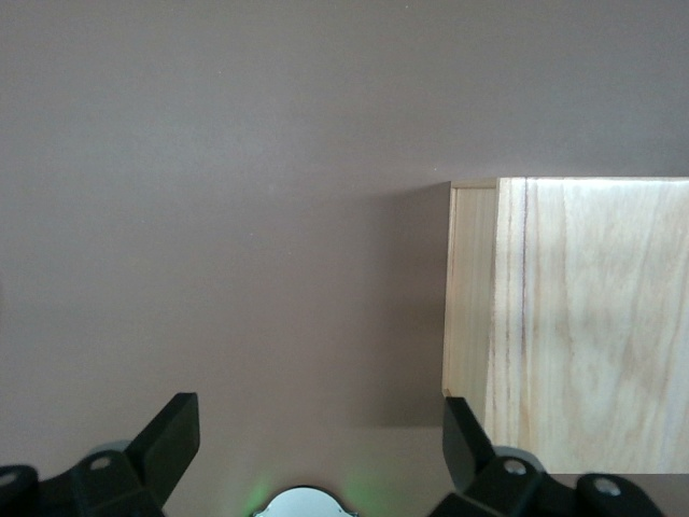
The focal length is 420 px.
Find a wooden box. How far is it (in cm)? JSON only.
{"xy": [567, 309], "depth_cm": 45.3}
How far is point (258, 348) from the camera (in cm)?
68.3
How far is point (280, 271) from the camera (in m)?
0.662
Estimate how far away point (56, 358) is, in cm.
68.5
